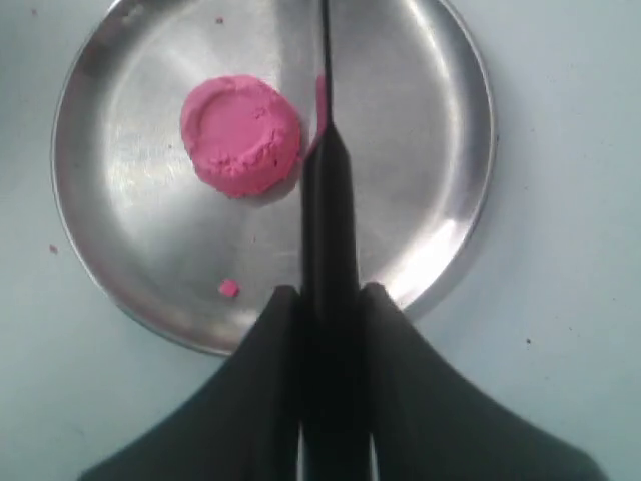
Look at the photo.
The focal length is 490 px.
1. Determine whether the plate near (421,151) is positioned at a distance of less than 0.2 m from the camera. Answer yes or no.
no
2. Looking at this photo, what's the depth of the dough near (240,134)? Reply in plain English.
Roughly 0.283 m from the viewpoint.
3. Q: distance between the surface at (231,107) and the pink crumb near (228,290)? Reply in plain English.
I get 0.106 m.
4. Checking: how far is the dough near (240,134) from the plate near (421,151)? Reply in plain English.
Best guess: 0.107 m.
5. What's the spatial distance between the surface at (32,268) and the surface at (437,55)? Reply in plain English.
It comes to 0.285 m.
